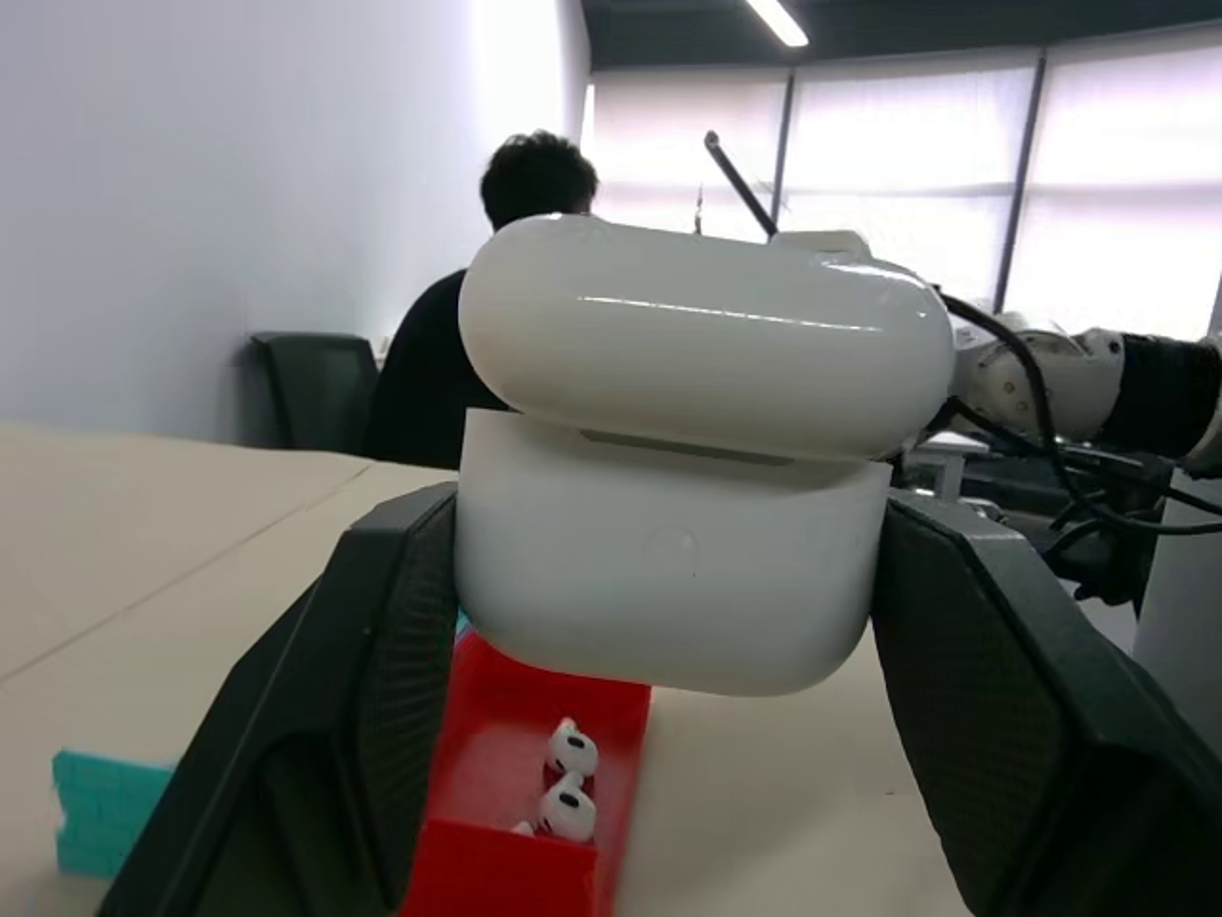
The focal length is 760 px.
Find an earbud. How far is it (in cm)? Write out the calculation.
Position in the image: (569, 749)
Endpoints: (550, 743), (597, 751)
Size in pixels = sqrt((597 - 550)**2 + (751 - 743)**2) = 48 px
Physical size ~ 1.7 cm
Distance from the camera = focal length * physical size / size in pixels = 760 * 1.7 / 48 = 26.9 cm
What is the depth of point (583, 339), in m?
0.077
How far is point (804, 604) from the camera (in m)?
0.085
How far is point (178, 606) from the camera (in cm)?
38.2
